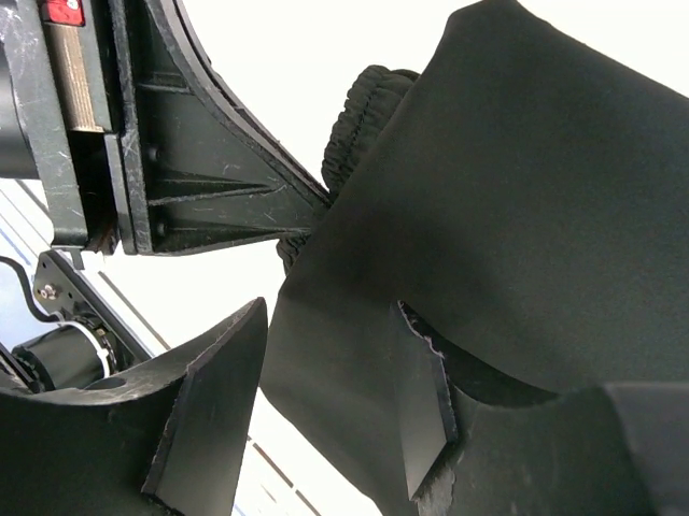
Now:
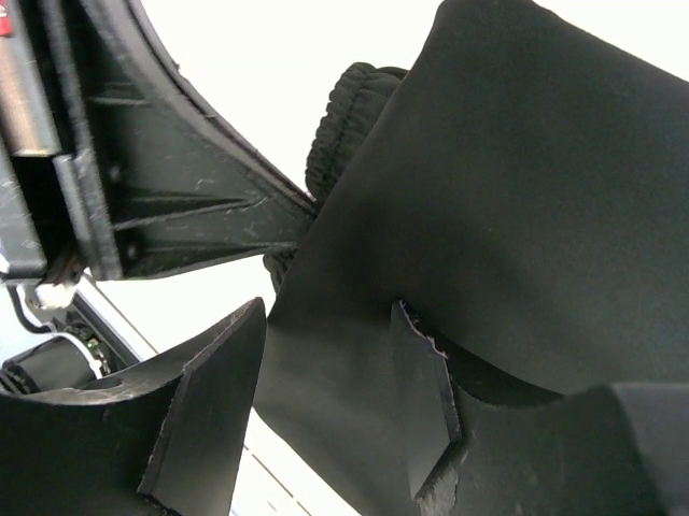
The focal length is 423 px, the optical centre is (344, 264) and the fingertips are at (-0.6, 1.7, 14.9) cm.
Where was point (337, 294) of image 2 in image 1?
[341, 285]
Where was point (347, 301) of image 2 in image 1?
[350, 292]
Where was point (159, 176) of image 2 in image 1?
[191, 160]
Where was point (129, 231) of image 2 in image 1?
[161, 209]
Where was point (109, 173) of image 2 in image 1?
[148, 153]
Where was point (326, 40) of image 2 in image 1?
[344, 42]
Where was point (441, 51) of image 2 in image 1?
[451, 55]
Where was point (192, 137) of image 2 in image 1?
[224, 124]
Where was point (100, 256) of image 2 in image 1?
[135, 229]
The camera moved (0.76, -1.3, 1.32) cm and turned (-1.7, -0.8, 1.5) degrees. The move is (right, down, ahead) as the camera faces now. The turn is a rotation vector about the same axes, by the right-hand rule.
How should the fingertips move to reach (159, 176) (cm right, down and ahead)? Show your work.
Match in image 1: (191, 160)
Lens distortion: small
Corrected for the turn = (191, 160) rotated by (1.7, 0.8, -1.5) degrees = (194, 151)
Shift in x = 194 - 159 = 35 px
Pixels from centre = 194 - 344 = -150 px
Depth = (focal length × move right - pixels from centre × move ahead) / shift = (423 × 0.76 - (-150) × 1.32) / 35 = (321.48 - (-198)) / 35 = 519.48 / 35 = 14.8 cm
Right of the camera = (x - centre x) × depth / focal length = (159 - 344) × 14.8 / 423 = -6.5 cm
Down from the camera = (y - centre y) × depth / focal length = (176 - 264) × 14.8 / 423 = -3.1 cm
Offset = (right, down, depth) - fingertips = (-6.5, -3.1, 14.8) - (-0.6, 1.7, 14.9) = (-5.9, -4.8, -0.1) cm
Would closing now pinch that exact spot? no
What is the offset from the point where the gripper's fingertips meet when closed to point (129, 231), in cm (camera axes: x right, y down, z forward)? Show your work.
Match in image 1: (161, 209)
Lens distortion: small
Corrected for the turn = (161, 209) rotated by (1.7, 0.8, -1.5) degrees = (166, 201)
Shift in x = 166 - 129 = 37 px
Pixels from centre = 166 - 344 = -178 px
Depth = (focal length × move right - pixels from centre × move ahead) / shift = (423 × 0.76 - (-178) × 1.32) / 37 = (321.48 - (-234.96)) / 37 = 556.44 / 37 = 15.0 cm
Right of the camera = (x - centre x) × depth / focal length = (129 - 344) × 15.0 / 423 = -7.6 cm
Down from the camera = (y - centre y) × depth / focal length = (231 - 264) × 15.0 / 423 = -1.2 cm
Offset = (right, down, depth) - fingertips = (-7.6, -1.2, 15.0) - (-0.6, 1.7, 14.9) = (-7.0, -2.9, 0.1) cm
Would closing now pinch that exact spot? no
